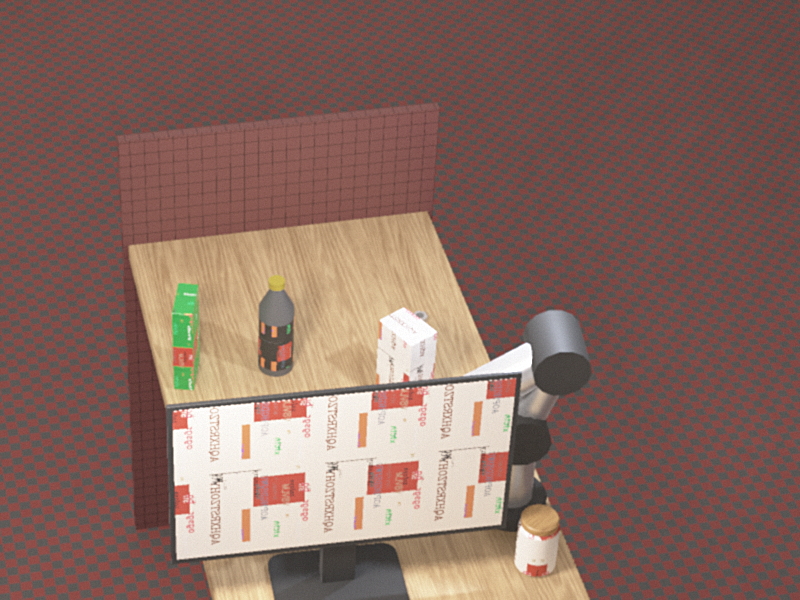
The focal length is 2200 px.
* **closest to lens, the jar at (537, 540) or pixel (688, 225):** The jar at (537, 540).
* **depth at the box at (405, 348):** 3.9 meters.
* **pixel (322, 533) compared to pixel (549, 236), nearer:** Pixel (322, 533).
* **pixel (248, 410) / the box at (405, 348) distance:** 0.6 meters.
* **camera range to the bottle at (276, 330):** 4.0 meters.
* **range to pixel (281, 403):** 3.4 meters.
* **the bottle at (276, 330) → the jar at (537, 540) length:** 0.7 meters.
